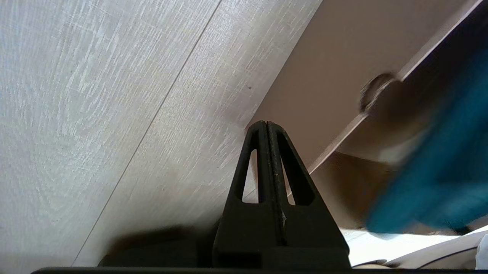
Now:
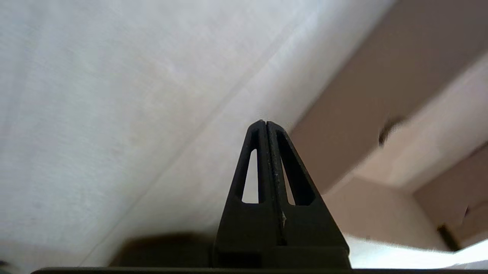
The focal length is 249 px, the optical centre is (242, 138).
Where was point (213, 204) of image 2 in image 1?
[196, 195]
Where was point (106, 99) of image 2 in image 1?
[29, 82]
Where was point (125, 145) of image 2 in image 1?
[73, 138]
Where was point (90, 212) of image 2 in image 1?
[61, 215]
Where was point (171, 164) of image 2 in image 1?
[135, 155]
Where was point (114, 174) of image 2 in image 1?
[73, 172]
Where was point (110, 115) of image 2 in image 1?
[41, 102]
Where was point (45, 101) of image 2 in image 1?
out of view
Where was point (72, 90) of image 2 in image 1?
out of view
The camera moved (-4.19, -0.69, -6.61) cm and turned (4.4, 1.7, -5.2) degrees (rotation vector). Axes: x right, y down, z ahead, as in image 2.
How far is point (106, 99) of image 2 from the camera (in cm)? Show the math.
Match in image 1: (29, 82)
Lens distortion: small
Without the rotation = (29, 82) rotated by (-4.4, -1.7, 5.2) degrees = (25, 81)
Disparity in x = 25 - 106 = -81 px
Pixels from centre = 25 - 242 = -217 px
Depth = (focal length * move right - pixels from centre * move ahead) / disparity = (249 * (-4.19) - (-217) * (-6.61)) / (-81) = (-1043.31 - 1434.37) / (-81) = -2477.68 / (-81) = 30.6 cm
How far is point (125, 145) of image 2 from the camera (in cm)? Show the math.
Match in image 1: (73, 138)
Lens distortion: small
Without the rotation = (73, 138) rotated by (-4.4, -1.7, 5.2) degrees = (62, 141)
Disparity in x = 62 - 125 = -63 px
Pixels from centre = 62 - 242 = -180 px
Depth = (focal length * move right - pixels from centre * move ahead) / disparity = (249 * (-4.19) - (-180) * (-6.61)) / (-63) = (-1043.31 - 1189.8) / (-63) = -2233.11 / (-63) = 35.4 cm
